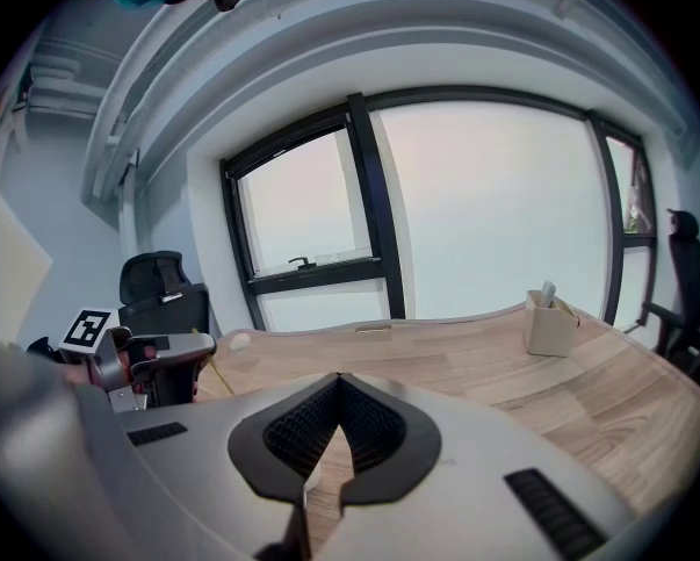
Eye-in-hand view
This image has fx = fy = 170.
<question>The surface at (327, 389) — depth?</question>
<answer>~9.0 cm.</answer>
<question>The surface at (219, 259) — depth?</question>
<answer>~83.2 cm.</answer>
<question>The surface at (213, 300) — depth?</question>
<answer>~76.1 cm.</answer>
<question>The surface at (287, 157) — depth?</question>
<answer>~83.2 cm.</answer>
<question>The surface at (261, 181) — depth?</question>
<answer>~89.5 cm.</answer>
<question>The surface at (238, 350) — depth?</question>
<answer>~51.5 cm.</answer>
<question>is the surface at (432, 261) further away than 60 cm from cam
Answer yes or no.</question>
<answer>Yes.</answer>
<question>What's the as-the-crow-flies distance from the surface at (219, 259) to the surface at (213, 300)?</question>
<answer>~22.9 cm.</answer>
